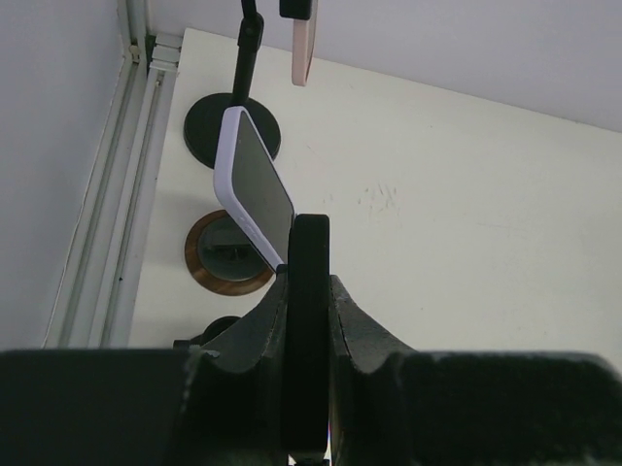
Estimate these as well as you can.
Subtracting the depth of the pink-edged phone at pixel (x=303, y=49) from that of the surface at (x=177, y=208) gives 0.10 m.
Subtracting the depth of the black rounded slab at pixel (x=309, y=321) from that of the dark screen at pixel (x=251, y=185) gives 0.15 m.
Subtracting the depth of the surface at (x=457, y=446) from that of the brown-rimmed round disc at pixel (x=224, y=257) gives 0.34 m.
Subtracting the depth of the surface at (x=225, y=158) from that of the surface at (x=509, y=165) gives 0.34 m.
